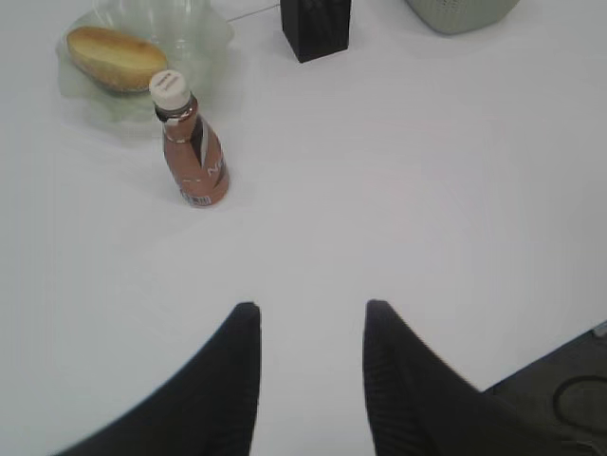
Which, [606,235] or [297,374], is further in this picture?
[606,235]

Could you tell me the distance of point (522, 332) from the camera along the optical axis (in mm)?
455

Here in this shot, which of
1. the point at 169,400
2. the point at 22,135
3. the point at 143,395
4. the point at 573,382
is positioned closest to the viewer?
the point at 169,400

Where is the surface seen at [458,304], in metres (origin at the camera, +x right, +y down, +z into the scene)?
(0.155, 0.092, 0.469)

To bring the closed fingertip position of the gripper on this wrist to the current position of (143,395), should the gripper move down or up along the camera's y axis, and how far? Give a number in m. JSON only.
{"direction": "down", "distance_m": 0.137}

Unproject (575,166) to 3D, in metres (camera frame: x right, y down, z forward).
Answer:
(0.314, -0.053, 0.545)

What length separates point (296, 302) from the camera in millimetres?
472

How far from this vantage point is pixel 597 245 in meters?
0.498

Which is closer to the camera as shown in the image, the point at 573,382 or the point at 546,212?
the point at 573,382

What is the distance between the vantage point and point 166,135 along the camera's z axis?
1.422 feet

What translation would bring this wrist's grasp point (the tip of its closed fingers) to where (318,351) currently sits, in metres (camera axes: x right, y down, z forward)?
(0.012, 0.101, 0.328)

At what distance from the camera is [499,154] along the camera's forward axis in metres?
0.555

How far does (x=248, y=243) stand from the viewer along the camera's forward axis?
1.653ft

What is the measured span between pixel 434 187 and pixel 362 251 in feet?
0.384

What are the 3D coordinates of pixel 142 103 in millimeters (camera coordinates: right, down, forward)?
(-204, -138, 595)

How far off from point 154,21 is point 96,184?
0.247 meters

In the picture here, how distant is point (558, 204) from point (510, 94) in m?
0.161

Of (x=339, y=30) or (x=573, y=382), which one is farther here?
(x=339, y=30)

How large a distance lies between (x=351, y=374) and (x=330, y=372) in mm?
20

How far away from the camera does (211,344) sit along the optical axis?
9.5 centimetres

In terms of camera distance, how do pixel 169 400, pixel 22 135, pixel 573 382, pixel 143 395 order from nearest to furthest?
pixel 169 400, pixel 143 395, pixel 573 382, pixel 22 135

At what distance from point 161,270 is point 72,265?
3.72 inches

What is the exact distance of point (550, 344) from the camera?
451mm

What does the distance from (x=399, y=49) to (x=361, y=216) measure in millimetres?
262

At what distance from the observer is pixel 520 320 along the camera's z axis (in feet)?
1.513

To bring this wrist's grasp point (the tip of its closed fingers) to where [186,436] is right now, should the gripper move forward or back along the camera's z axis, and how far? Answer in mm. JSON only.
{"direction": "back", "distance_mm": 56}

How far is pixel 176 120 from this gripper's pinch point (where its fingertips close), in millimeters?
335
